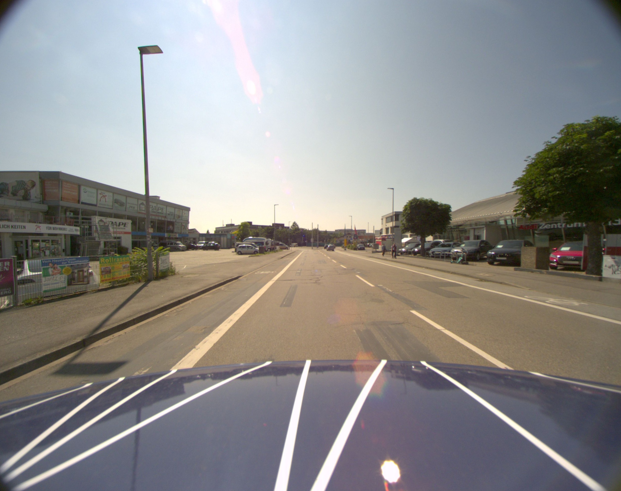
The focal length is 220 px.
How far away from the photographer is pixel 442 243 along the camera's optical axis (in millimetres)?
23606

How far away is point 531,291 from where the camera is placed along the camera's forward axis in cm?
853

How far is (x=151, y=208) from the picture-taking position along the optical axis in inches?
1729

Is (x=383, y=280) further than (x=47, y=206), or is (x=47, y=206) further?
(x=47, y=206)

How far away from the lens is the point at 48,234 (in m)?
21.8

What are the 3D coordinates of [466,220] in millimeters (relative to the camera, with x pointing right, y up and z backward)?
(19272, 2998, -27790)

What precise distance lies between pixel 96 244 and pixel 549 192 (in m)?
39.7

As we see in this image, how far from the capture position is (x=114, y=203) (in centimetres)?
3574

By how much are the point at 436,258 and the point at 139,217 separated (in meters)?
51.7

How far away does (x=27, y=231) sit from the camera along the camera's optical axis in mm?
19462

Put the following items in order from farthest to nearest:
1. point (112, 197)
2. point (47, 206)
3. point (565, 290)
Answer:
1. point (112, 197)
2. point (47, 206)
3. point (565, 290)

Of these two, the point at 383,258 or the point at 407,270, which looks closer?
the point at 407,270

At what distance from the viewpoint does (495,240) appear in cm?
2365

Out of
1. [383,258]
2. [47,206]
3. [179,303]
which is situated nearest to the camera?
[179,303]

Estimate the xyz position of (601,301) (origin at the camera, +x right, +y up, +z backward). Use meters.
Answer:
(8.93, -1.71, -6.90)

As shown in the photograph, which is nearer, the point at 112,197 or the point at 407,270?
the point at 407,270

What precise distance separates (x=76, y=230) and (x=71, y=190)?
8.85 m

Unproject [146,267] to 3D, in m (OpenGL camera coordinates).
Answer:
(-6.62, -0.91, -8.94)

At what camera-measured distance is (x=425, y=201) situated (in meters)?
22.5

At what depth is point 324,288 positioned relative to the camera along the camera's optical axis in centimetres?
868

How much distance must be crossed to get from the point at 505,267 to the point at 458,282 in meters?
7.32

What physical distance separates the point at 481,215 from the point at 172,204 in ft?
186

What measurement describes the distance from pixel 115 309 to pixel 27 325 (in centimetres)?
139
